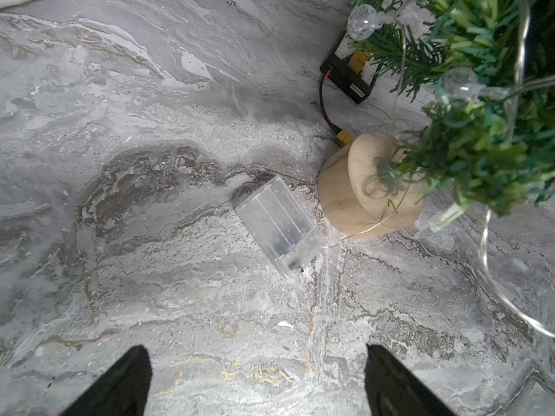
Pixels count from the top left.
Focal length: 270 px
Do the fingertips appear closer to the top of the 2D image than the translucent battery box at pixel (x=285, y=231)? No.
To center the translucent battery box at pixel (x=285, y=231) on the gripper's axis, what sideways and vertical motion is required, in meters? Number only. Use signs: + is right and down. [0.022, 0.032]
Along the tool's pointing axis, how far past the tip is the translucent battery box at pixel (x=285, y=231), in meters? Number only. 0.142
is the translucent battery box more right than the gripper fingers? Yes.
